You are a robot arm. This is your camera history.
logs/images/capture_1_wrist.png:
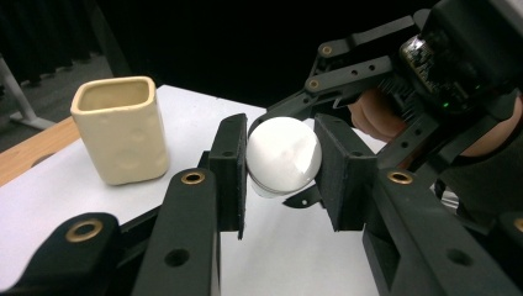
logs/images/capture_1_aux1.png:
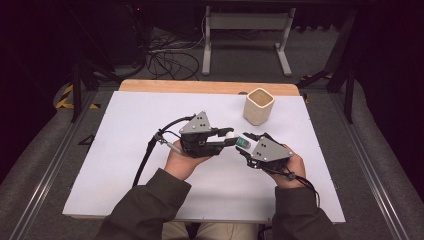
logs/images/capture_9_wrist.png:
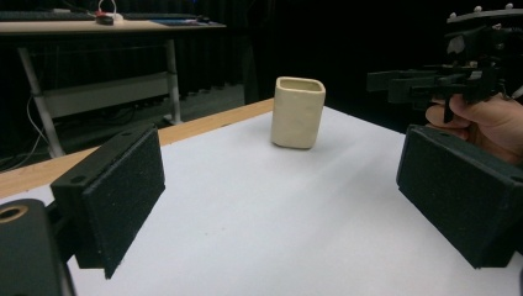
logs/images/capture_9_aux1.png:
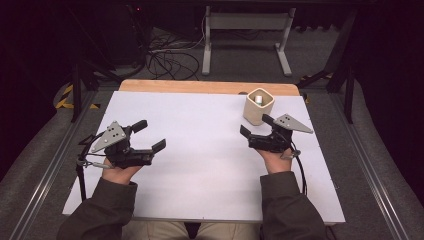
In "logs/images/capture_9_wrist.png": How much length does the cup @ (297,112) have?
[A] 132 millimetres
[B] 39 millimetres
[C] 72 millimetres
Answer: [A]
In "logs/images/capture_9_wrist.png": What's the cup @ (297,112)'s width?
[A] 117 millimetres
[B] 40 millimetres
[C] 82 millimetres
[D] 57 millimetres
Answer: [C]
